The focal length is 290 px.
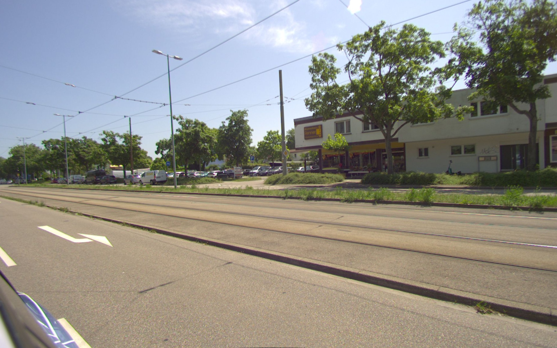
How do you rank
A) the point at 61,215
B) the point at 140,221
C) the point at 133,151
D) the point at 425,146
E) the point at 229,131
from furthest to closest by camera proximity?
1. the point at 133,151
2. the point at 229,131
3. the point at 425,146
4. the point at 61,215
5. the point at 140,221

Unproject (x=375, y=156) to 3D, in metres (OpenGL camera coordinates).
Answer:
(12.50, 1.96, -35.82)

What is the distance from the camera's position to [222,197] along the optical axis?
53.5 feet

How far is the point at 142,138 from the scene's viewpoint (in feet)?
181

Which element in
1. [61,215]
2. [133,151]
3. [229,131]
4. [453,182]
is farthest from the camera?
[133,151]

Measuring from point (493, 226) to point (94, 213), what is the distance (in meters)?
13.4

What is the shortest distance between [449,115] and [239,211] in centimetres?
1959

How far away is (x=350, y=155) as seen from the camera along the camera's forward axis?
32.2 meters

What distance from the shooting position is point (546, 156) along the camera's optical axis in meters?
21.7

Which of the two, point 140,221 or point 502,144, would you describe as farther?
point 502,144

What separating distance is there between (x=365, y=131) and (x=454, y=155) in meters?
8.06

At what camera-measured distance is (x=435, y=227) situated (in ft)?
21.6

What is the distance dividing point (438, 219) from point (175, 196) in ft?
51.3

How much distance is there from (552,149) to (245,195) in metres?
23.2

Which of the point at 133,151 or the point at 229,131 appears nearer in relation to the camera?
the point at 229,131

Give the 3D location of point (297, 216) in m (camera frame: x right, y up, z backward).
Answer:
(0.71, -1.28, -8.76)

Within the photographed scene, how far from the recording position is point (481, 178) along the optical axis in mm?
16707

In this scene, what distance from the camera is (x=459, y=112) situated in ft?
70.5

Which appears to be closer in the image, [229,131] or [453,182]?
[453,182]

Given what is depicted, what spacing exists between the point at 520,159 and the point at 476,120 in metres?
4.76

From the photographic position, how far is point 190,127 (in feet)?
133

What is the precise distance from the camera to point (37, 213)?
1326 cm

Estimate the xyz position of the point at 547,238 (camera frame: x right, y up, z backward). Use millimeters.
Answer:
(4919, -1150, -5210)
